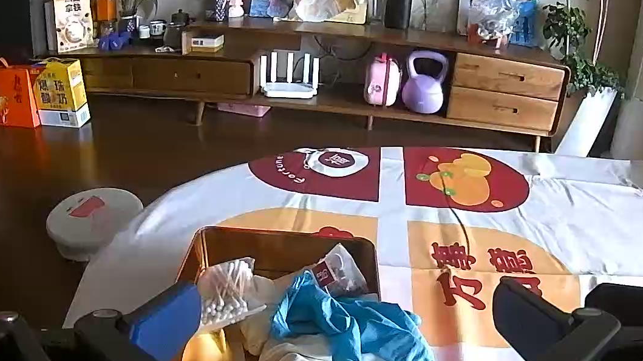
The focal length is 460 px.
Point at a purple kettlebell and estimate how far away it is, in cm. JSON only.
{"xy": [424, 90], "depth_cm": 188.1}
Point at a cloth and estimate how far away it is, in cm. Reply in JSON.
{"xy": [357, 326], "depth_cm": 33.2}
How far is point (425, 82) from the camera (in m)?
1.88
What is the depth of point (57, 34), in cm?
180.7
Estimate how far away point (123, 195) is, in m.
1.14
